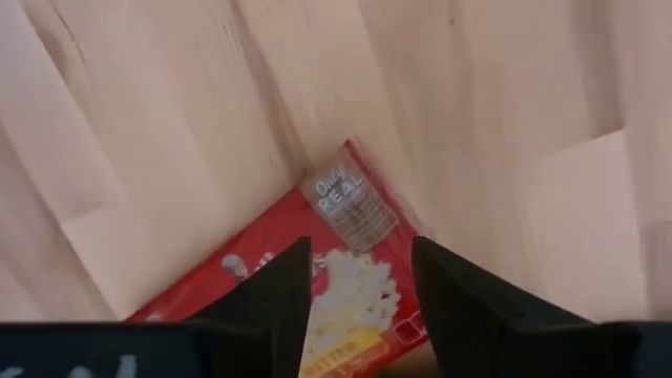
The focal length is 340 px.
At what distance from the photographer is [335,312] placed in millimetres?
160

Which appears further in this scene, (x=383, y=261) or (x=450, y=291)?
(x=383, y=261)

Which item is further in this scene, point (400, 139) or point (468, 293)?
point (400, 139)

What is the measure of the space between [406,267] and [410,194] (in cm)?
3.3

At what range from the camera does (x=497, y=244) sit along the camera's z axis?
0.16 m

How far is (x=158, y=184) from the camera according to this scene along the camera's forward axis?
165 mm

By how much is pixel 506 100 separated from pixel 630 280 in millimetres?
109

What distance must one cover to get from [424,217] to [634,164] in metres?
0.09

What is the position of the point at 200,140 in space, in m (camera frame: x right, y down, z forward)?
(-0.061, -0.023, 0.157)

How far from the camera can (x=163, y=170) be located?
0.534 ft

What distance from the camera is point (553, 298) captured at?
0.552 feet

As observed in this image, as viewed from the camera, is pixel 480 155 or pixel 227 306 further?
pixel 480 155

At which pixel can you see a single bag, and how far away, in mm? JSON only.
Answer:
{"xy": [336, 261], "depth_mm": 155}

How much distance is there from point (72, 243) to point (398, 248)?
0.17 meters

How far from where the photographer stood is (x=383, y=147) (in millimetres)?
153

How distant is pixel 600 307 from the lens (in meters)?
0.17

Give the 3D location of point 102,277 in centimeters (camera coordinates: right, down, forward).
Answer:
(-12.4, 4.7, 18.3)

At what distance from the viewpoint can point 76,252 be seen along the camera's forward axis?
0.18 metres
